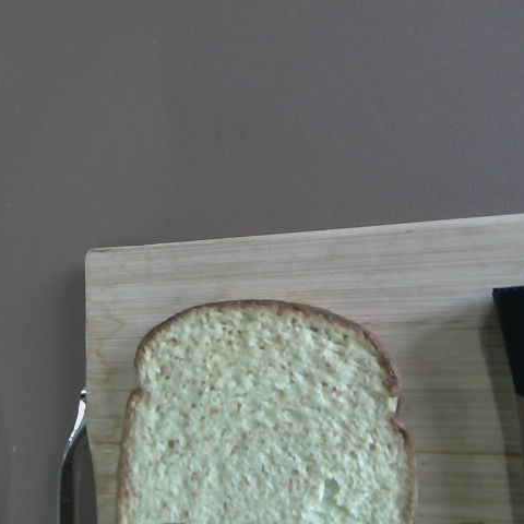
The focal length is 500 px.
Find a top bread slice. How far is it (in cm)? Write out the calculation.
Position in the image: (261, 415)
Edge pixels: (127, 412), (395, 412)
Size in pixels = 395 - 127 = 268 px
Physical size ≈ 10.1 cm
Distance = focal length * physical size / size in pixels = 500 * 10.1 / 268 = 18.8 cm
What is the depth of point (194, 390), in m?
0.190
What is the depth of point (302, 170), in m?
0.226
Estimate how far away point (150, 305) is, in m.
0.219
